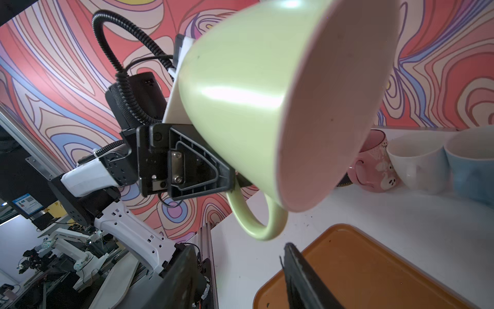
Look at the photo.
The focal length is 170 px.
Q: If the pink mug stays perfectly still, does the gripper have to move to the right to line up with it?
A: Yep
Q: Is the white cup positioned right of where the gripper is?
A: Yep
